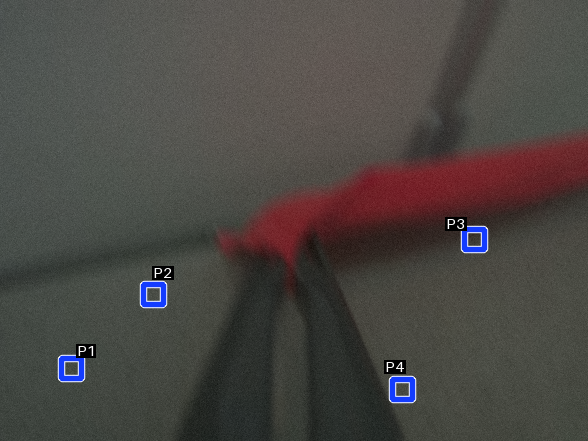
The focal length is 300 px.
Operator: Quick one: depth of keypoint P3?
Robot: 186 millimetres
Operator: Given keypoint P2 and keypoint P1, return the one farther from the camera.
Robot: keypoint P2
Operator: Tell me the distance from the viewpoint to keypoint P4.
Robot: 124 millimetres
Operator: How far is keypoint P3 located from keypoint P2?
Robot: 189 millimetres
